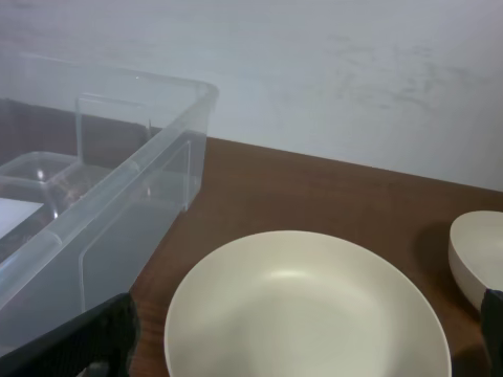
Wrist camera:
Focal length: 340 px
From the fingertips, the distance to the white bowl at x=294, y=307 comes to 0.224 m.
